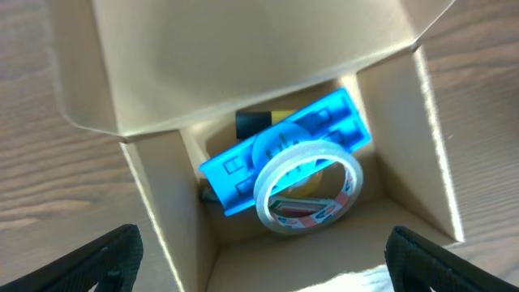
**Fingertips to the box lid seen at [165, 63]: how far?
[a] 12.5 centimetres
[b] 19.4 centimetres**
a

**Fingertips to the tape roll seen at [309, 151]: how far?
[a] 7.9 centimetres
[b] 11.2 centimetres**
b

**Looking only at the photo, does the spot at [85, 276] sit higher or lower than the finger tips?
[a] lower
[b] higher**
a

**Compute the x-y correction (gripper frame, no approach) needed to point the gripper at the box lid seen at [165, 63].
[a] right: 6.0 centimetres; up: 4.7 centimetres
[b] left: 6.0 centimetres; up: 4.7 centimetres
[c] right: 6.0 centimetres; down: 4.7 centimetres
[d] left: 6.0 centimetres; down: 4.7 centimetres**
b

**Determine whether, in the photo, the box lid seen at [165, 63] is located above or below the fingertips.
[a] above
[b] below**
a

